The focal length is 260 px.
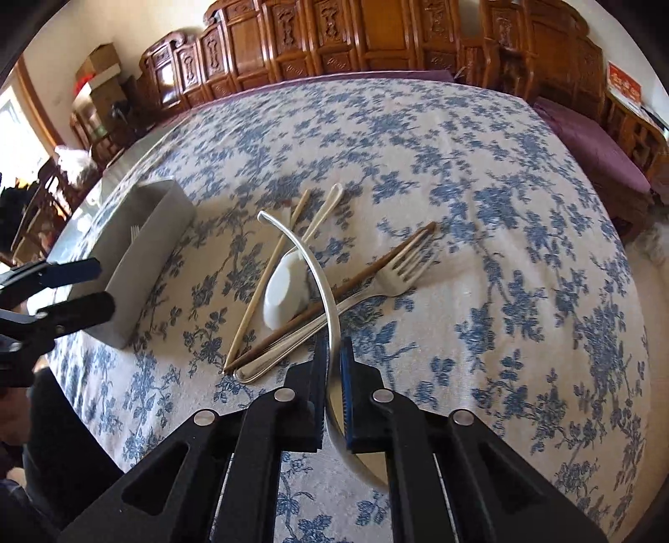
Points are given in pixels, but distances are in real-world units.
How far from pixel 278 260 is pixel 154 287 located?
15.4cm

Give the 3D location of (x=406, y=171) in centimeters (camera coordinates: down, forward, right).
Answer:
(-12.1, 25.6, 8.0)

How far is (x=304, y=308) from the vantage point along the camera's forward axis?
18.9 centimetres

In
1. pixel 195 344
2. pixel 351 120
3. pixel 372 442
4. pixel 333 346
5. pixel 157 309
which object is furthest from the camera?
pixel 351 120

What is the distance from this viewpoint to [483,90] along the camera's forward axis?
39.6 cm

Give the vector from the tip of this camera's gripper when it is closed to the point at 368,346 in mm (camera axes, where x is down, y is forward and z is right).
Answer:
(7, 38, 23)

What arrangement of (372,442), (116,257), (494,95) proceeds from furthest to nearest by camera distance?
(494,95)
(116,257)
(372,442)

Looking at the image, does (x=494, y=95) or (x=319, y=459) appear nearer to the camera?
(x=319, y=459)

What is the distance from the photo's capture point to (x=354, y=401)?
7.8cm

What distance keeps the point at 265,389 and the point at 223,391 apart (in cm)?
3.5

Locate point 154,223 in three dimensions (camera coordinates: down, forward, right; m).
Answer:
(-0.063, 0.224, -0.192)

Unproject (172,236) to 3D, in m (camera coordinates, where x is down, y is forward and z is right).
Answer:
(-0.053, 0.253, -0.185)

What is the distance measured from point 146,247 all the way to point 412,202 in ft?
0.901

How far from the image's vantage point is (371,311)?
0.593 feet

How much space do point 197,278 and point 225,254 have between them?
38mm

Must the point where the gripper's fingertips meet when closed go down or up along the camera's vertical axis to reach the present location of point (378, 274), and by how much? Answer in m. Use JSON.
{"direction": "up", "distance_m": 0.042}

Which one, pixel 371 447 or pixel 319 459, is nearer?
pixel 371 447

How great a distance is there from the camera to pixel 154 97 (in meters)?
1.146

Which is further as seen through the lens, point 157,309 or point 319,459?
point 157,309

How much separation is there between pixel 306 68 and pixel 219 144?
0.964 meters

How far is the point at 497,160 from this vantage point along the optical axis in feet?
0.813

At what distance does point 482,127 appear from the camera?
296 millimetres

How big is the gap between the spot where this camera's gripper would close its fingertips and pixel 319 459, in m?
0.075

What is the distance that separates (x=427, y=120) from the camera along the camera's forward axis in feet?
1.043

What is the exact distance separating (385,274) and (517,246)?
0.413 feet

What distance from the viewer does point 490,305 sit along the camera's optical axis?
0.164 metres

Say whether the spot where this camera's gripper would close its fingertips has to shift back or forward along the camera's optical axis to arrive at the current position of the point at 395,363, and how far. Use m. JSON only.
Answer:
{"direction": "forward", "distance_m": 0.029}
